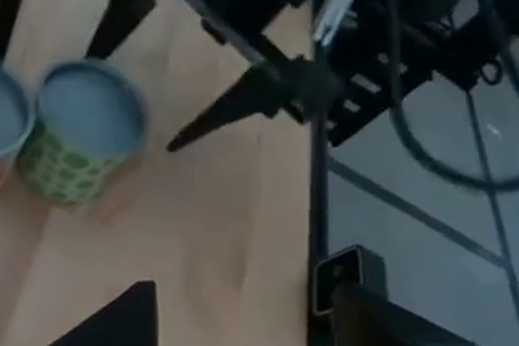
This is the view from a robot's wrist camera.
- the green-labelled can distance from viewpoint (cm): 27
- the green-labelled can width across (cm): 5
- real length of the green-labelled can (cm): 8
